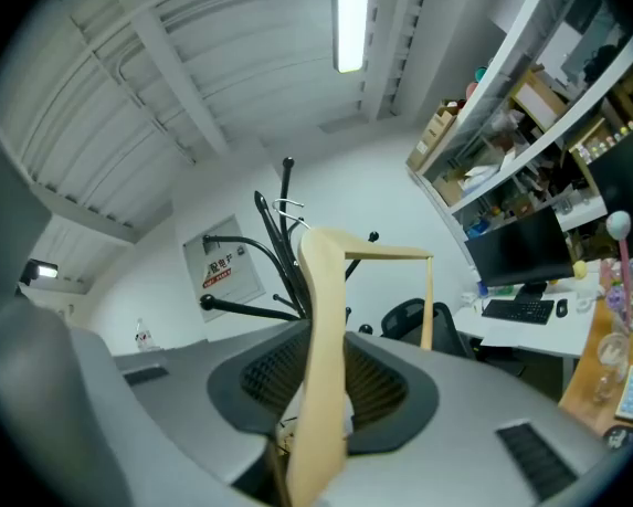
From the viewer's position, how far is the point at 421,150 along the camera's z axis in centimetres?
97.0

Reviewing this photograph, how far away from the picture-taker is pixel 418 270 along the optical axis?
1046 mm

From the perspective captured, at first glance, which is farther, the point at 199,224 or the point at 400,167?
the point at 400,167

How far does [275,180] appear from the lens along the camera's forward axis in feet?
3.672

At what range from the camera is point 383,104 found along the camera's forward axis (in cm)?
145.9

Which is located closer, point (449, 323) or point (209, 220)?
point (449, 323)

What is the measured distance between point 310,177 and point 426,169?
38.72 inches

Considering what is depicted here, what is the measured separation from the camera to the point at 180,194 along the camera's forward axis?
1.146 metres

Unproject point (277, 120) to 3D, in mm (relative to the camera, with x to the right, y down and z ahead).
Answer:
(-376, -1207, 1251)

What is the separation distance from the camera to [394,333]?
821 mm

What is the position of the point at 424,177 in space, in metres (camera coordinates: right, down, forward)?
(0.924, -0.644, 1.169)

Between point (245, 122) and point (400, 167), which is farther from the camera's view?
point (400, 167)

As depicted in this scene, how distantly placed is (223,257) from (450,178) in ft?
5.705

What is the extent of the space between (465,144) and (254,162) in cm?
189.9

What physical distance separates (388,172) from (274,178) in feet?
3.238

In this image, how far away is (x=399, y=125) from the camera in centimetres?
145.3

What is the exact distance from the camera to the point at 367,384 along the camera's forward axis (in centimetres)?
7.7
